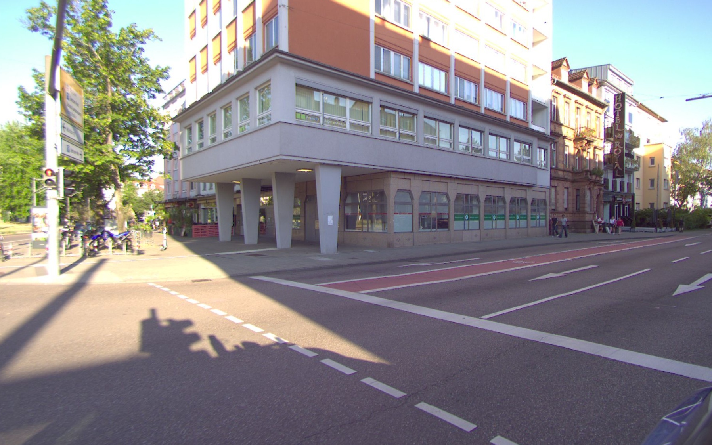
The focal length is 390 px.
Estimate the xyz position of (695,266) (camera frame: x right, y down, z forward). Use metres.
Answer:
(10.78, 1.35, 12.40)

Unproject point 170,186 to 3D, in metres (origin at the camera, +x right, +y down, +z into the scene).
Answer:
(-24.46, -4.64, 52.07)

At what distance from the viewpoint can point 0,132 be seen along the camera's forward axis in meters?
55.8

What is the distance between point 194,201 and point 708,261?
43.0 m

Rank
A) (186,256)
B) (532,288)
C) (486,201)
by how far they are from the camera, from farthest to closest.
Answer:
(486,201) → (186,256) → (532,288)

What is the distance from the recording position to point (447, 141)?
24.1 metres

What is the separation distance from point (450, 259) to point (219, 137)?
1359 centimetres

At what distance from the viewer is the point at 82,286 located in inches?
400

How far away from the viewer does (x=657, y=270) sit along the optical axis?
37.8 feet

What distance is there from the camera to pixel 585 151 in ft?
125

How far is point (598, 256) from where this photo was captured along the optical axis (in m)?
16.2

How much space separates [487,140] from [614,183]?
26558mm

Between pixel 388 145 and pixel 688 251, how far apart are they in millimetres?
14470

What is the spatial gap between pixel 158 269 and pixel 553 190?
31.6 meters

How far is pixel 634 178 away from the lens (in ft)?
158

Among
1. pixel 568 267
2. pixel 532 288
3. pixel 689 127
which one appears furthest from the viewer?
pixel 689 127

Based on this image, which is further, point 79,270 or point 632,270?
point 79,270

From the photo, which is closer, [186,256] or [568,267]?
[568,267]

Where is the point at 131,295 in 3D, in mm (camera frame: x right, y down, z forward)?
(-4817, 1505, 8480)

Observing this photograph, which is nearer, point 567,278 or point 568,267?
point 567,278

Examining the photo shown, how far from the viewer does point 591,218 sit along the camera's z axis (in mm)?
36090

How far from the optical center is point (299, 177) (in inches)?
979

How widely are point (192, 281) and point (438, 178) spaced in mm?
16246
